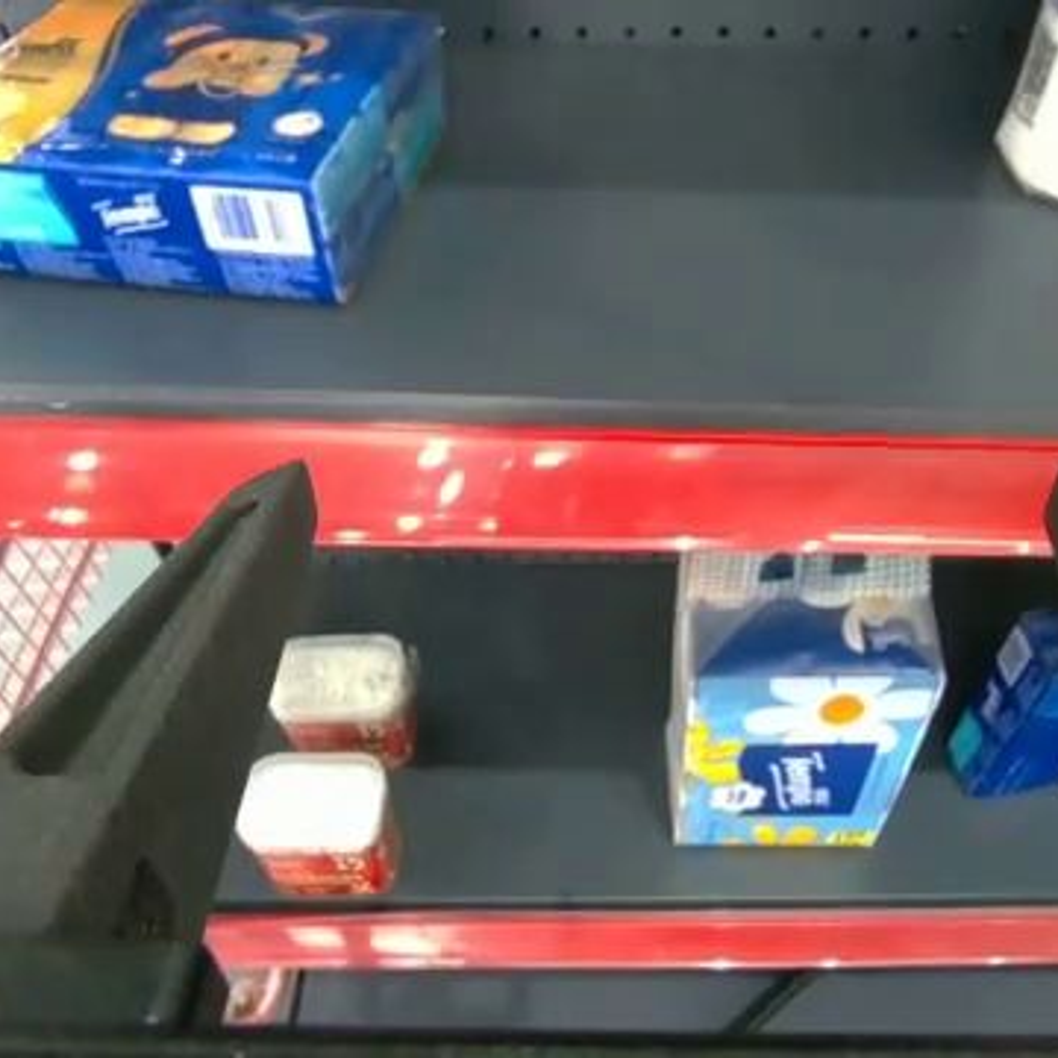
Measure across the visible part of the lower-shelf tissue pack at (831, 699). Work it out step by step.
True span ~ 14.4 cm
Opposite edges: (674, 699), (941, 699)
Apparent span = 941 - 674 = 267 px
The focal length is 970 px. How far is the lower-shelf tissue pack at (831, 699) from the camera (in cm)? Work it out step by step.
Depth = focal length * true span / apparent span = 970 * 14.4 / 267 = 52.3 cm
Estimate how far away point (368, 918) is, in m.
0.62
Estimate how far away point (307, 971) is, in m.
0.98
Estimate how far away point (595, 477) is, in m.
0.31
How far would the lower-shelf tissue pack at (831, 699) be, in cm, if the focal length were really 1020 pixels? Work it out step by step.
Depth = focal length * true span / apparent span = 1020 * 14.4 / 267 = 55.0 cm
